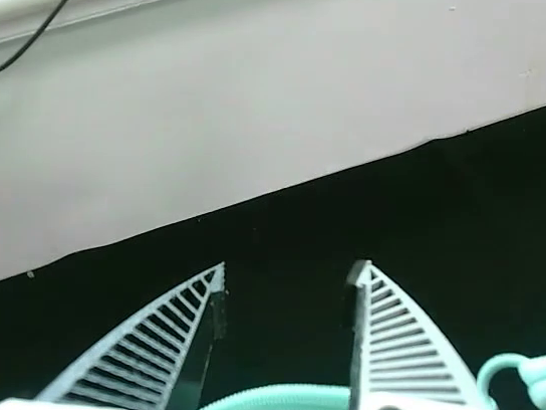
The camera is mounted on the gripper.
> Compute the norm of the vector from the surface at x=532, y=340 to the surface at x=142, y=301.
About 13.9 inches apart.
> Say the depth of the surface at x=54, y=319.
About 17.6 inches.
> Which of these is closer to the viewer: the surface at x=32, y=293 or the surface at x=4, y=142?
Pretty sure it's the surface at x=4, y=142.
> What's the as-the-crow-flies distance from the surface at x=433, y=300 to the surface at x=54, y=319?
About 14.3 inches apart.
